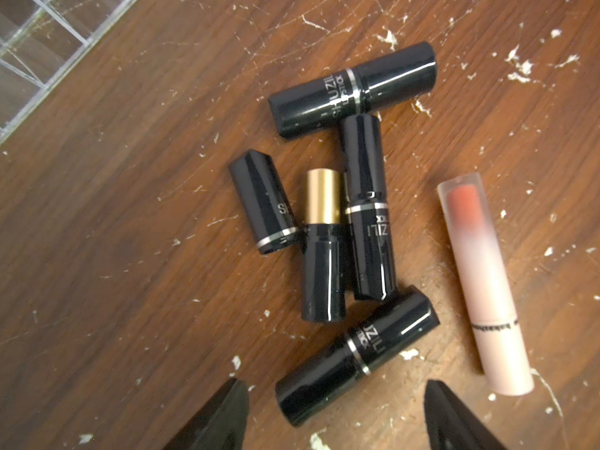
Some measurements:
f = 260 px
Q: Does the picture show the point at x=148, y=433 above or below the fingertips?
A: The point at x=148, y=433 appears below the fingertips in the picture.
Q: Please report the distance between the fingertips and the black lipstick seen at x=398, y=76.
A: I estimate 12.3 centimeters.
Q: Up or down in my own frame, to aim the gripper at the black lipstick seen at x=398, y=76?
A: Move up.
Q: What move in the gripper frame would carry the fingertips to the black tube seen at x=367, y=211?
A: The gripper should go 1.5 centimeters right, 4.4 centimeters up and 4.6 centimeters forward.
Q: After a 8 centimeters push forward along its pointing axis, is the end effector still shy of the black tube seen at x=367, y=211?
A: no
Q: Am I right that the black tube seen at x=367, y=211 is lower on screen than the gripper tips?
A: No.
